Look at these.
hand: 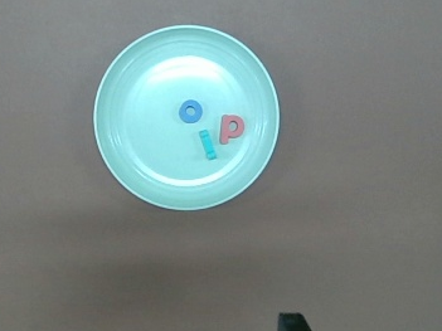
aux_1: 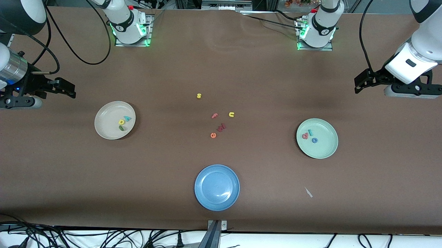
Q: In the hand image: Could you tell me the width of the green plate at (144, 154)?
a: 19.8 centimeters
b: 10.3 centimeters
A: a
